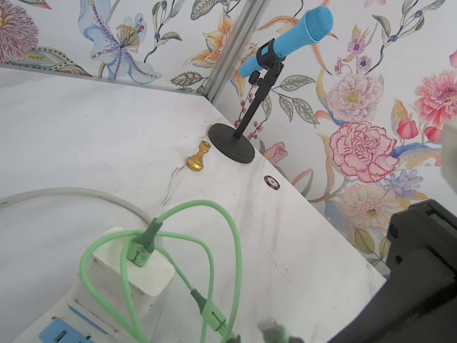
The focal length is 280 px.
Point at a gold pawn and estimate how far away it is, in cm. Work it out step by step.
Position in the image: (194, 160)
Endpoints: (191, 168), (210, 144)
Size in pixels = √((210 − 191)² + (168 − 144)²) = 31 px
Actual size ≈ 4.9 cm
Distance = focal length × actual size / size in pixels = 280 × 4.9 / 31 = 44.3 cm
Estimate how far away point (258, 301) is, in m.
0.351
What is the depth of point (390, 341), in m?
0.108
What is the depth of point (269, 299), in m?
0.366
